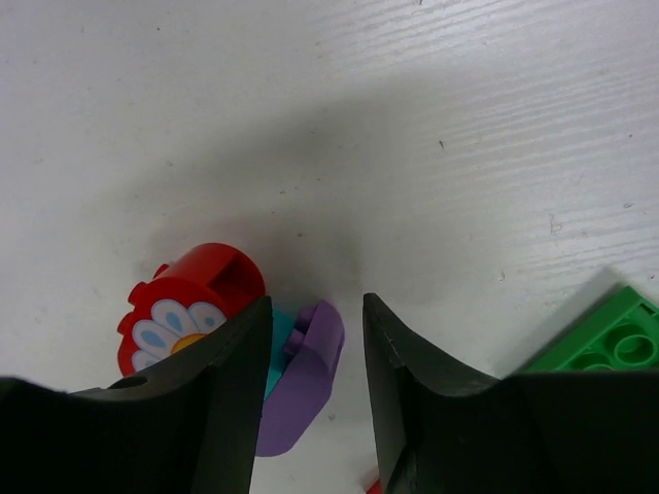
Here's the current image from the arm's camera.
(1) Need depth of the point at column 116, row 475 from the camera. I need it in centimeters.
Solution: approximately 4.8 centimeters
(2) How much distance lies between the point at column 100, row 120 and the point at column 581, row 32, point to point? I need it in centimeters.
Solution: approximately 16.3 centimeters
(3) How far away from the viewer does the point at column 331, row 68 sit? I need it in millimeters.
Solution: approximately 131 millimeters
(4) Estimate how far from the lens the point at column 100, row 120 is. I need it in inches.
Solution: approximately 6.0 inches
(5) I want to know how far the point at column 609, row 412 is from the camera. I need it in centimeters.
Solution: approximately 3.2 centimeters
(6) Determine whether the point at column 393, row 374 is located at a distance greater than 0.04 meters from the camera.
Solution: yes
